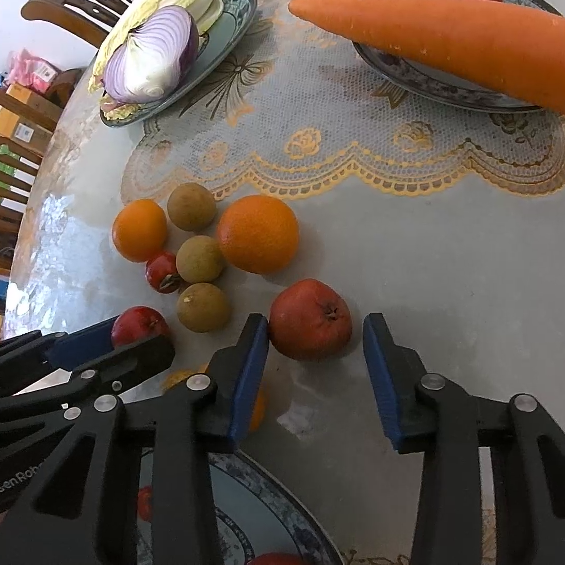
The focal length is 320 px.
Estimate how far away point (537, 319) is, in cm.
10.7
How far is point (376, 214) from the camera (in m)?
0.143
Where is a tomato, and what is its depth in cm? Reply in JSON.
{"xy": [162, 275], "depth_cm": 14.9}
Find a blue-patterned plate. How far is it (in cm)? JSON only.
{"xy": [446, 88], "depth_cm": 14.1}
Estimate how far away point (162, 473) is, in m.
0.045
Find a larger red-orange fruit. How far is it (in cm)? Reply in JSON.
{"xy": [311, 326], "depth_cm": 10.9}
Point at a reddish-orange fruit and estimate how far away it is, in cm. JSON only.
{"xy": [257, 232], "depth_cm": 12.4}
